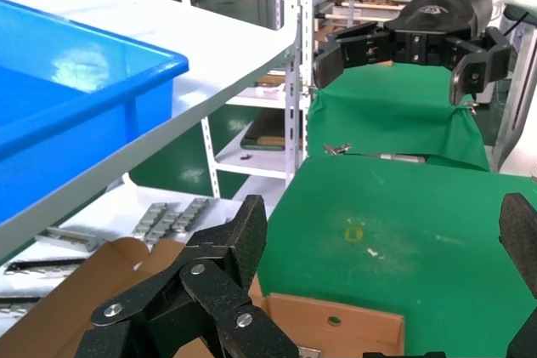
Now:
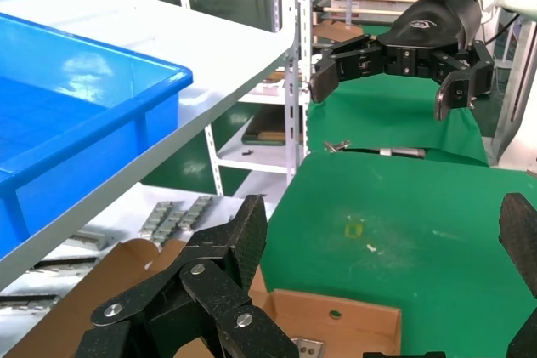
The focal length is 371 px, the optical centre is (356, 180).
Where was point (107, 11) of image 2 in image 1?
[104, 4]
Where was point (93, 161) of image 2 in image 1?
[76, 147]
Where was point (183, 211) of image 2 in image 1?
[178, 213]
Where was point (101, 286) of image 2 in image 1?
[87, 287]
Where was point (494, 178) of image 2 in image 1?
[497, 182]
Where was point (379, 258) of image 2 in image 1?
[380, 262]
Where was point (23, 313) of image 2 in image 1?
[4, 316]
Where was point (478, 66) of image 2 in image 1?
[495, 50]
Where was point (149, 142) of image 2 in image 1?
[140, 129]
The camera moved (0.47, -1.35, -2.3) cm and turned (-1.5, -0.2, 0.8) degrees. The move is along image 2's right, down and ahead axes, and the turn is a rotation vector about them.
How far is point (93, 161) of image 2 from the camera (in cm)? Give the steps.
Same point in image 1: (76, 147)
Lens distortion: small
Without the rotation = (76, 147) rotated by (1.5, 0.2, -0.8) degrees = (77, 141)
Parallax in y = 141 - 161 = -20 px
Pixels from centre = 141 - 180 = -39 px
Depth = (focal length · move down - pixels from centre · move ahead) / parallax = (371 · (-1.35) - (-39) · (-2.3)) / (-20) = (-500.85 - 89.7) / (-20) = -590.55 / (-20) = 29.5 cm
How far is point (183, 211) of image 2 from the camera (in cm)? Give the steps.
Same point in image 1: (178, 213)
Lens distortion: small
Without the rotation = (178, 213) rotated by (1.5, 0.2, -0.8) degrees = (180, 206)
Parallax in y = 206 - 211 = -5 px, too small to triangulate
Depth by eye ≈ 76.2 cm
